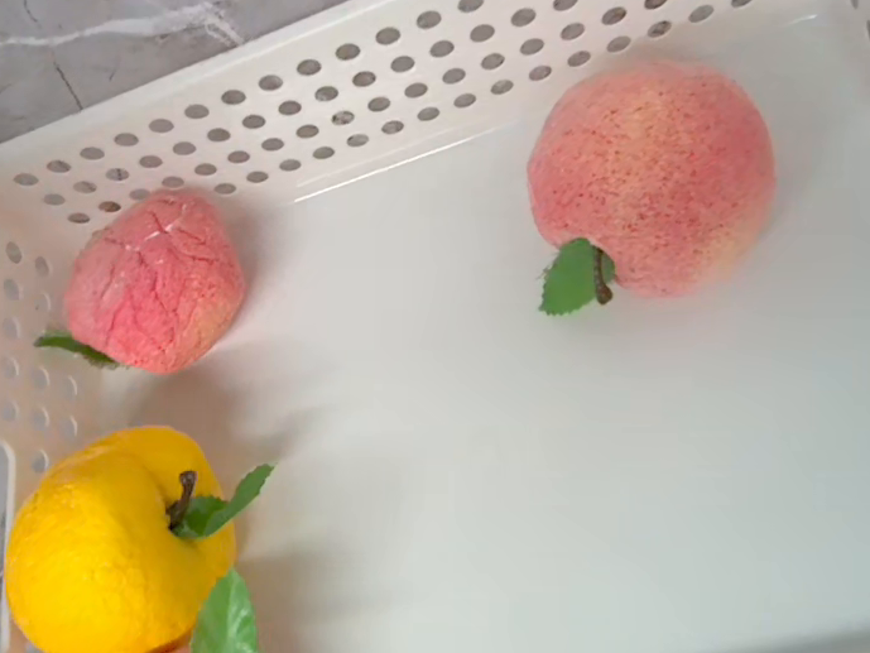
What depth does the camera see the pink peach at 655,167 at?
23.7 cm
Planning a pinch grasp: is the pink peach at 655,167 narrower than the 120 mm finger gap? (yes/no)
yes
